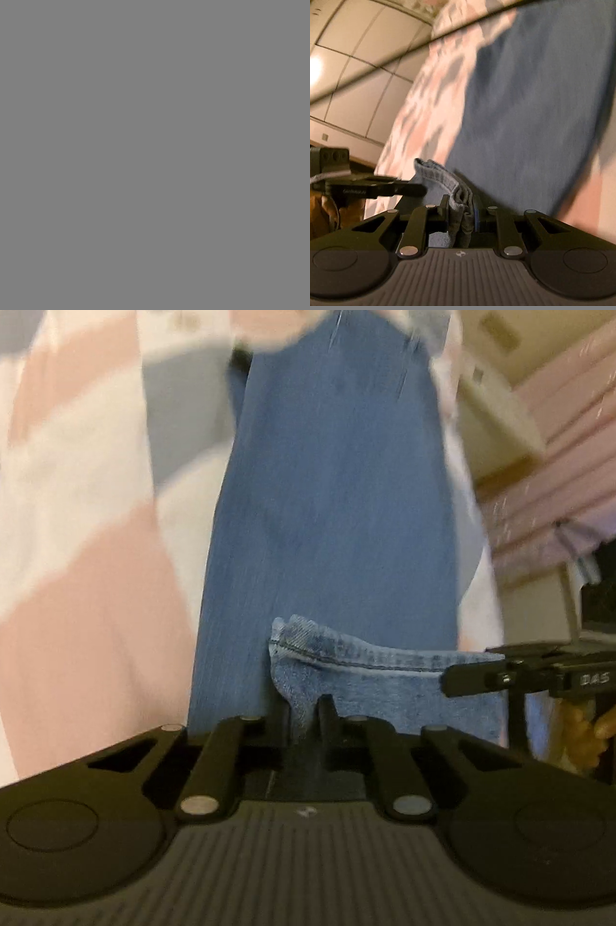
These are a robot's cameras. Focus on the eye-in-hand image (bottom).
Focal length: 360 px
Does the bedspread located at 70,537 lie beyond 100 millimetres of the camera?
Yes

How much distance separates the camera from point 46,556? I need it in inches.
6.6

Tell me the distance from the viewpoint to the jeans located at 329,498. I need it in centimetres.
26.4

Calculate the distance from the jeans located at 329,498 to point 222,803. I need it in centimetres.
24.1

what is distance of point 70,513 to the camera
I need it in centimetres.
18.0

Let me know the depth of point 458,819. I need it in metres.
0.054

